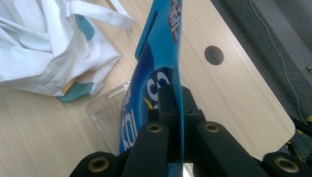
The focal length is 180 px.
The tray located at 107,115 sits 325 millimetres from the camera.
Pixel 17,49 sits 297 millimetres from the camera.
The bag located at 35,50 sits 300 millimetres from the camera.
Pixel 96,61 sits 302 millimetres from the camera.
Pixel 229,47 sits 430 millimetres from the camera.
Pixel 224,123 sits 377 millimetres from the camera.
